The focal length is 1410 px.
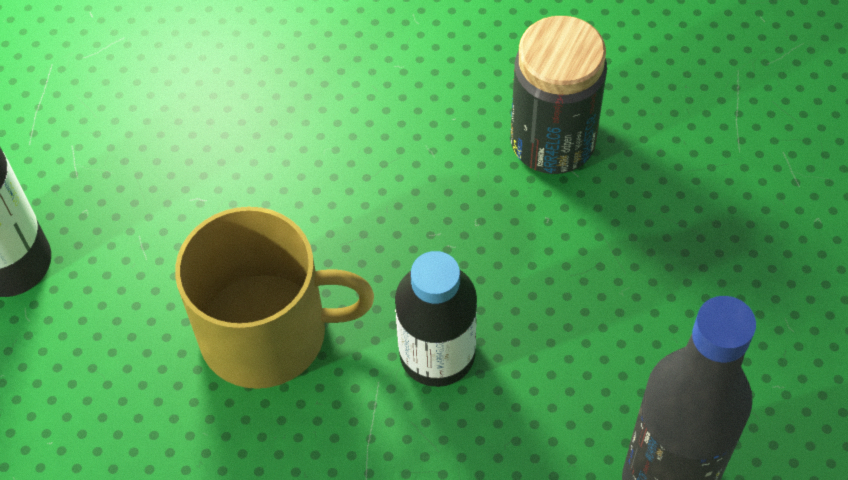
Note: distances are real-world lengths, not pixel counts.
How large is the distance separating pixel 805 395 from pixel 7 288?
0.555m

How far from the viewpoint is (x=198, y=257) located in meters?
0.939

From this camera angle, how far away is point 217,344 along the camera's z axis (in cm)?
91.3

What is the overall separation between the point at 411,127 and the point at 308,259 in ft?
0.655

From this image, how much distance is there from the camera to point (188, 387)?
0.964 meters

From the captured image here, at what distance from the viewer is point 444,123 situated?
42.08 inches

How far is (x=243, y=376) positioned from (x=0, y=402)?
0.169 m

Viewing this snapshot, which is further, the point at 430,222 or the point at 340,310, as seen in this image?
the point at 430,222

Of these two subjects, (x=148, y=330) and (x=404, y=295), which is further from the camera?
(x=148, y=330)

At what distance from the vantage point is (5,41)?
1.116 metres

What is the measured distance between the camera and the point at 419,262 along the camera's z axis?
87.8cm

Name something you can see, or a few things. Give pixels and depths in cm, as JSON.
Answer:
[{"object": "jar", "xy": [557, 94], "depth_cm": 95.9}, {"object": "mug", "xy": [256, 285], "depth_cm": 99.8}]

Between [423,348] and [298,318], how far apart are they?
83 millimetres

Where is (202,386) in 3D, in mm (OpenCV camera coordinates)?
(-151, 100, 964)

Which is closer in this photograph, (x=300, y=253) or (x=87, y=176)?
(x=300, y=253)

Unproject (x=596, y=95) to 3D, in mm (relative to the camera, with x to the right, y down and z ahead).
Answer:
(118, -99, 970)

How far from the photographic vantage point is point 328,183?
1.044 metres

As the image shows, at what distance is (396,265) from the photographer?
1.008m
